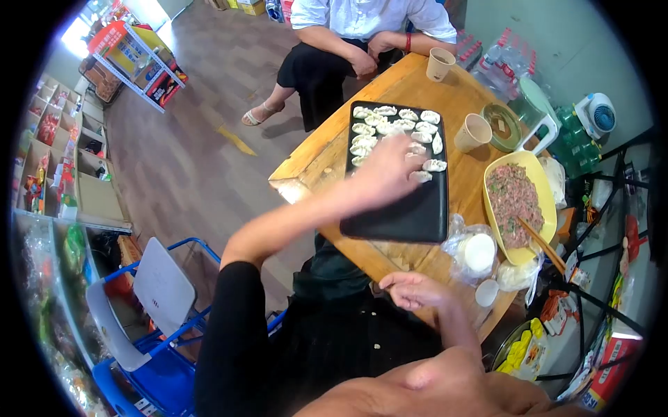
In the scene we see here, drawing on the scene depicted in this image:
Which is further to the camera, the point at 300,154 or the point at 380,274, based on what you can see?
the point at 300,154

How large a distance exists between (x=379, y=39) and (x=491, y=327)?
0.909m

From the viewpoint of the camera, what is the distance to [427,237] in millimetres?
433

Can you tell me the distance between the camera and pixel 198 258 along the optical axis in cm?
106.8

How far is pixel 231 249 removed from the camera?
317 millimetres

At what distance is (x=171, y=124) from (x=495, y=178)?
6.271 feet

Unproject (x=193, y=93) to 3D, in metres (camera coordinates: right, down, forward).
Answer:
(-1.184, -0.971, 1.232)

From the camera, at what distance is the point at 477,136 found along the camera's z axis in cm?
40.9

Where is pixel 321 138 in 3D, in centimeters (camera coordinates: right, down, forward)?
(-3.9, -17.0, 46.9)

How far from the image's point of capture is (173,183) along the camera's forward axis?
1.056 metres

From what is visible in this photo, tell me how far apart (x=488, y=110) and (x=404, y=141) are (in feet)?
1.202

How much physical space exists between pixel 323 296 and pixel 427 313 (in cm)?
24.7

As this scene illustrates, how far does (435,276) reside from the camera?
41.7 centimetres

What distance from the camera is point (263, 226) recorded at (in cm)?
32.3

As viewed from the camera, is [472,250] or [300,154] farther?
[300,154]

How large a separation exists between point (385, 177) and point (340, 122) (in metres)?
0.236

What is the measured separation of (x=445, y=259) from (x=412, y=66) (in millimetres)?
545

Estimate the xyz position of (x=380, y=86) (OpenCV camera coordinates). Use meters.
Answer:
(0.107, -0.329, 0.482)

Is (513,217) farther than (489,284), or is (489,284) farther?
(489,284)

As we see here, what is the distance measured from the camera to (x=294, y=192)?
445 mm

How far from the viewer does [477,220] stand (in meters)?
0.427
